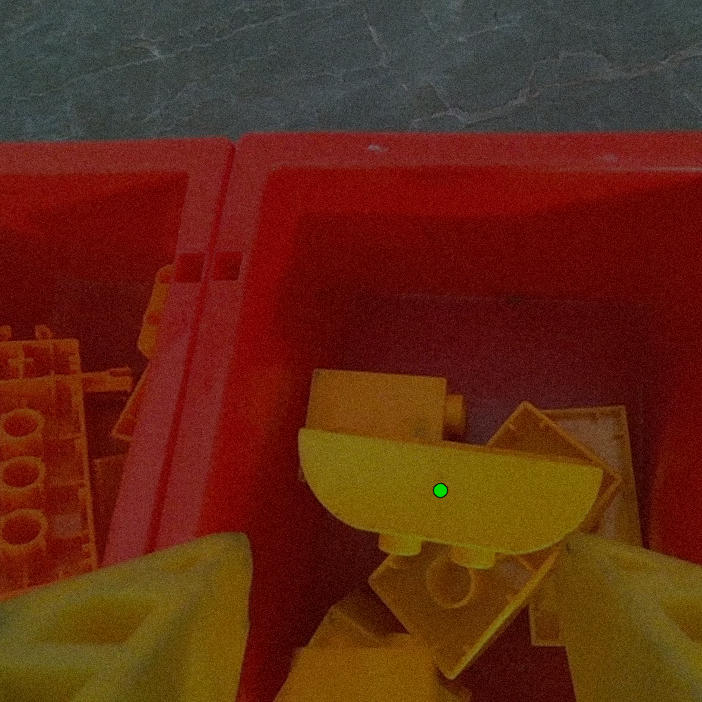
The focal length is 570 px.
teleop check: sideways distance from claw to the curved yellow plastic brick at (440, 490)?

0.7 centimeters to the right

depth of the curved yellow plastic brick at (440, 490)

About 11.7 centimeters

